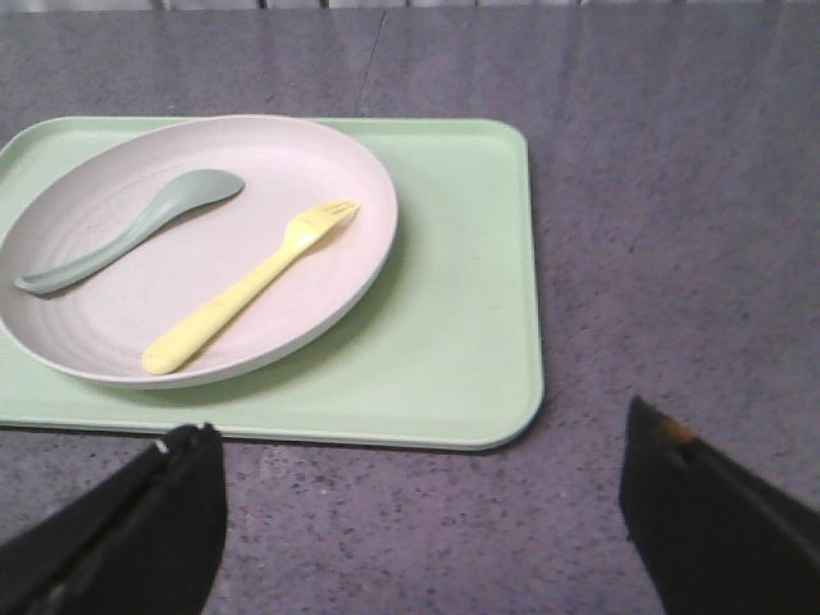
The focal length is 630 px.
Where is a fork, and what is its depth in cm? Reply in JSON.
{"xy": [174, 346], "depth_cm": 32.9}
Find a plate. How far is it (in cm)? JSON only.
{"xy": [90, 332], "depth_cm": 34.5}
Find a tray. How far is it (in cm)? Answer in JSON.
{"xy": [431, 365], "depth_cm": 31.7}
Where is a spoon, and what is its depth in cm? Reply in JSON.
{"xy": [203, 186], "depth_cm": 40.8}
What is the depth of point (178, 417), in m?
0.304
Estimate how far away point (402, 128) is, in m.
0.462
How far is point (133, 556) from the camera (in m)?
0.084
